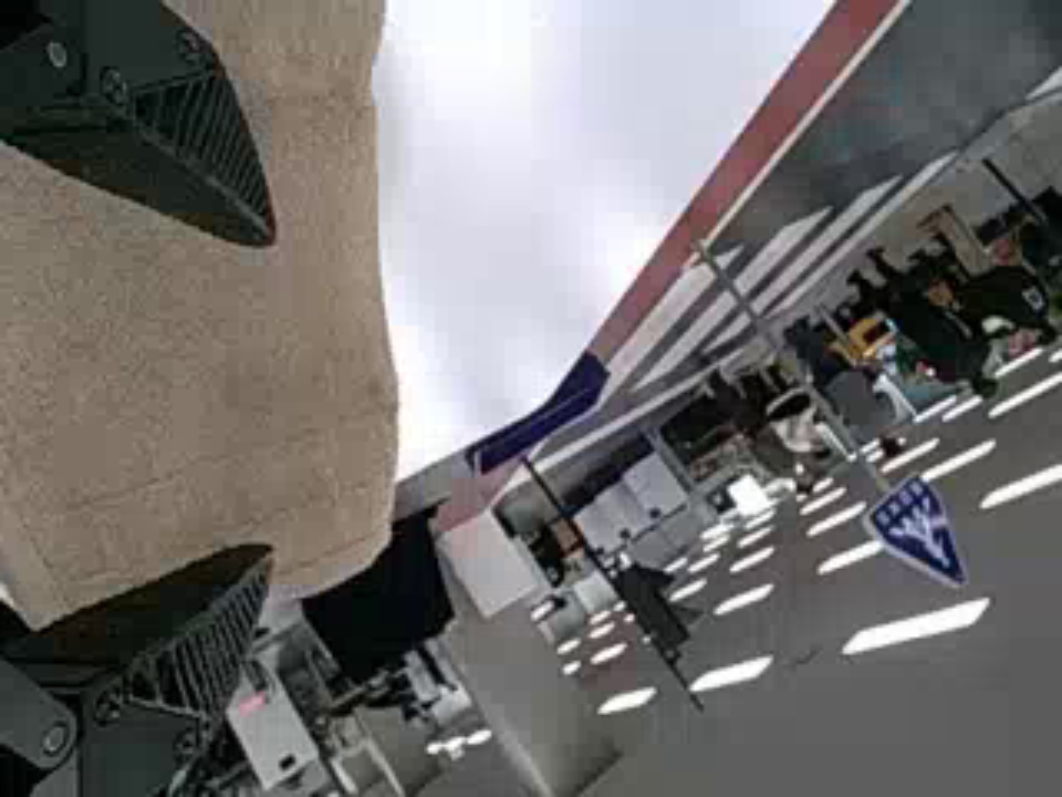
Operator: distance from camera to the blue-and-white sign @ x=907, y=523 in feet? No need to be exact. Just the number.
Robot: 11
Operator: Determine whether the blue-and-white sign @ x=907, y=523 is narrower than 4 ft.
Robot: Yep.
